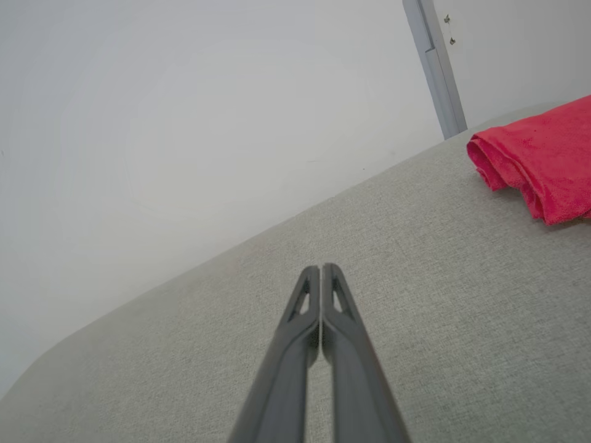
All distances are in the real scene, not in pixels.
[request] I'd like to know the distance between the spot at pixel (194, 195) and the spot at pixel (64, 85).
[reply] 11.2 in
[request] Give the 3D distance separating the spot at pixel (468, 288) and the spot at pixel (81, 194).
[reply] 27.9 in
[request] Camera-wise, the spot at pixel (273, 219) or the spot at pixel (468, 288), which is closer?
[reply] The spot at pixel (468, 288)
[request] Which is farther from the spot the photo was taken from, the spot at pixel (81, 194) or the spot at pixel (536, 216)?
[reply] The spot at pixel (81, 194)
[request] Please tell me the depth of the spot at pixel (444, 362) as seen from the camera.
[reply] 7.1 in
